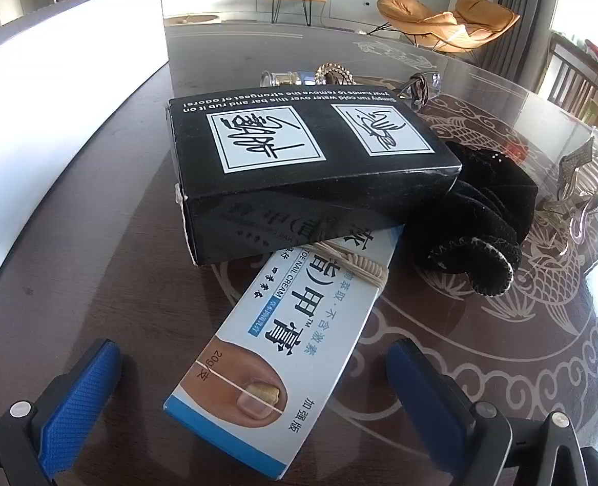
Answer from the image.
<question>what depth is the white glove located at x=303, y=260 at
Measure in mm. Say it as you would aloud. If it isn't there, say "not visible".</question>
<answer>not visible</answer>
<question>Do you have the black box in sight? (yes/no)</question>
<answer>Yes</answer>
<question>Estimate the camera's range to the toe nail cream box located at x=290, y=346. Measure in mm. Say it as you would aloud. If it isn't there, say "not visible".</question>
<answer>Ninety-nine millimetres</answer>
